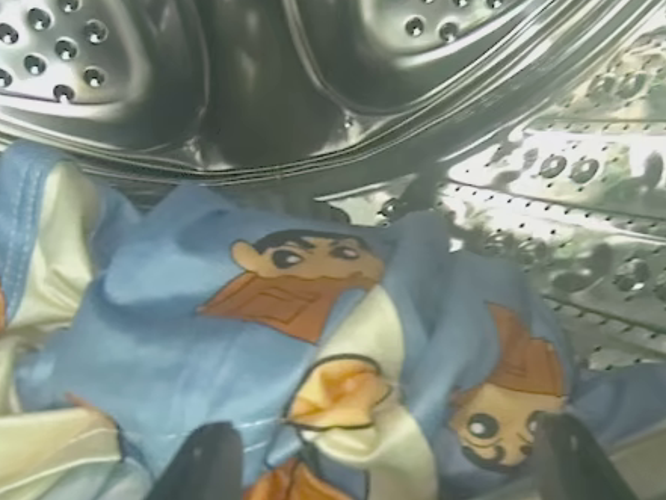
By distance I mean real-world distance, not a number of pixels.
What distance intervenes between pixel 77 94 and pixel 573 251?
238 mm

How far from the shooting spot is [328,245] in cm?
20.6

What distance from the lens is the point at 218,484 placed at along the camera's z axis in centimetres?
9.0

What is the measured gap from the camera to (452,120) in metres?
0.37

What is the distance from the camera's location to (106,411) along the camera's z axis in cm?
18.1

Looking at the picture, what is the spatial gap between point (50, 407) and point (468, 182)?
0.745 ft

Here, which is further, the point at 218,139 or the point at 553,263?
the point at 218,139

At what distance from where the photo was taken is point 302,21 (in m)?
0.34

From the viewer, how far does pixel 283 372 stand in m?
0.17

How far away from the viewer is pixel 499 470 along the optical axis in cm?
16.7

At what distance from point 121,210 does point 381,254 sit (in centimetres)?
7.5

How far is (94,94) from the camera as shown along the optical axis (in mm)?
367

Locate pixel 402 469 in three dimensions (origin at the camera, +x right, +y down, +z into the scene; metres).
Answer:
(0.017, 0.052, 0.169)

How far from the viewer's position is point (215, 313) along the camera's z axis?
0.19 m

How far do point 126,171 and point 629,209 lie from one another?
23.5cm

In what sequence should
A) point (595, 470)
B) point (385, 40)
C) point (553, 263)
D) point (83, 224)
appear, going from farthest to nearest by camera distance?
1. point (385, 40)
2. point (553, 263)
3. point (83, 224)
4. point (595, 470)

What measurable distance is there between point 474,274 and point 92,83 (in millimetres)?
229

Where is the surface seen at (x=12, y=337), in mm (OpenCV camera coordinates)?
(-83, 24, 199)

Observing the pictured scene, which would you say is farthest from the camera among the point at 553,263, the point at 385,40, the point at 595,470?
the point at 385,40

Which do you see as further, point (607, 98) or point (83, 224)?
point (607, 98)

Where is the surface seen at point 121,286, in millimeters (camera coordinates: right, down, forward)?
(-54, 10, 195)

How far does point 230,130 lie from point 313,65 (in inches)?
2.05

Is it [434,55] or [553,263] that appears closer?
[553,263]
